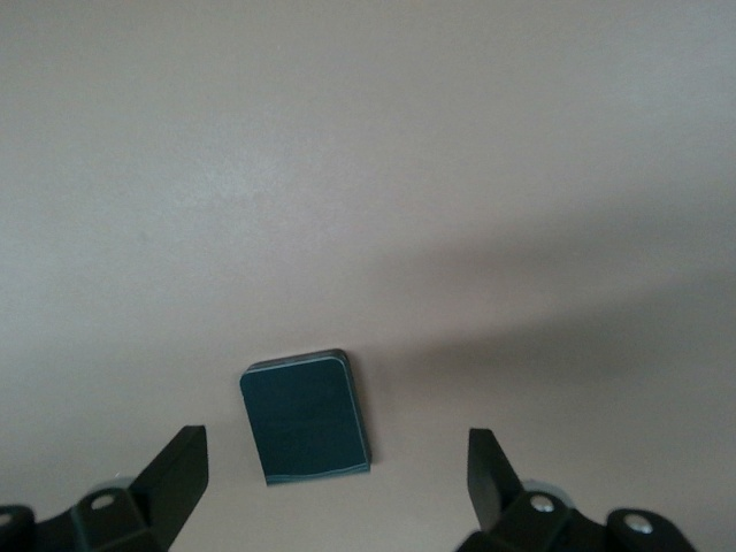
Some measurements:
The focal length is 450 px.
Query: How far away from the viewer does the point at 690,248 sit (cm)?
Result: 26.5 centimeters
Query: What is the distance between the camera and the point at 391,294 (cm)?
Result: 28.6 centimeters
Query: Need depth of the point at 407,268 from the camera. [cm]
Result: 28.2 centimeters
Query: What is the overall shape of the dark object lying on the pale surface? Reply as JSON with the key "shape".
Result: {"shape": "rounded rectangle"}
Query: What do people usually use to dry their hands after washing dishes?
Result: A towel
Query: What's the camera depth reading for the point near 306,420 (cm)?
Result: 29.0 centimeters
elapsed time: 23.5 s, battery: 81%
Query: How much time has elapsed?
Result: The elapsed time is 23.5 s.
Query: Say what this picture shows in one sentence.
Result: A dark, flat object with rounded corners lies on a plain pale surface, with two black gripper fingers reaching in from the bottom corners.
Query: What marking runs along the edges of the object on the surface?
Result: A thin, light line
